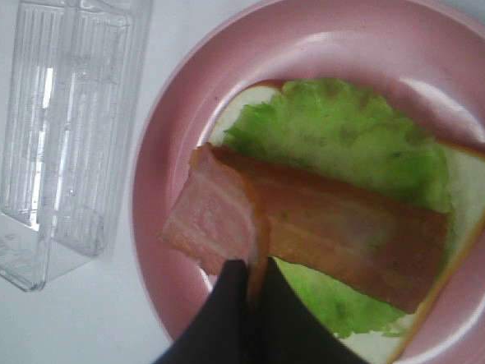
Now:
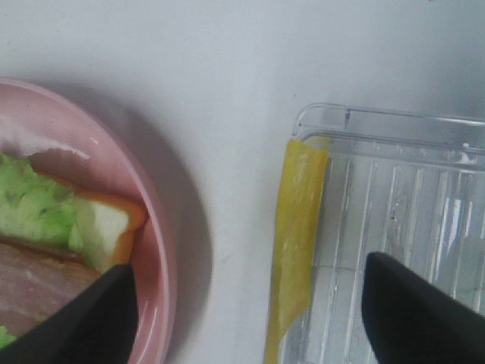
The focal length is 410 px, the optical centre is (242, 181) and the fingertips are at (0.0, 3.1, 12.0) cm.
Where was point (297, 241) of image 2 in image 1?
out of view
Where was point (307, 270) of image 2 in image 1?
out of view
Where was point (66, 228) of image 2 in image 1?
[421, 180]
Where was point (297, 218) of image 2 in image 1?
out of view
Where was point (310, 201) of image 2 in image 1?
out of view
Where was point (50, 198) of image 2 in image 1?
[401, 140]
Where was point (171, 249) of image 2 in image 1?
out of view
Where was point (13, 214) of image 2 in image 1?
[345, 154]
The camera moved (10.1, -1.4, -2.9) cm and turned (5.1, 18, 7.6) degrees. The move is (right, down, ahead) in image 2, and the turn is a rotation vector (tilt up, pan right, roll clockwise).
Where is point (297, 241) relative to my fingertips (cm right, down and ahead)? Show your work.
Match in image 1: out of view, so can't triangulate
Depth by eye ≈ 16.1 cm
Right of the camera = (x - centre x) × depth / focal length = (297 - 242) × 16.1 / 410 = 2.2 cm
Down from the camera = (y - centre y) × depth / focal length = (241 - 181) × 16.1 / 410 = 2.4 cm
From the fingertips = (right, down, depth) - fingertips = (2.2, 2.4, 16.1) - (0.0, 3.1, 12.0) = (2.2, -0.7, 4.1) cm
Would the fingertips close on that exact spot? no
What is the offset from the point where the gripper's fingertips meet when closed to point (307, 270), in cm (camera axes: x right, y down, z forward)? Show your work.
Match in image 1: out of view, so can't triangulate
Depth by eye ≈ 19.5 cm
Right of the camera = (x - centre x) × depth / focal length = (307 - 242) × 19.5 / 410 = 3.1 cm
Down from the camera = (y - centre y) × depth / focal length = (270 - 181) × 19.5 / 410 = 4.2 cm
From the fingertips = (right, down, depth) - fingertips = (3.1, 4.2, 19.5) - (0.0, 3.1, 12.0) = (3.1, 1.1, 7.5) cm
Would the fingertips close on that exact spot? no
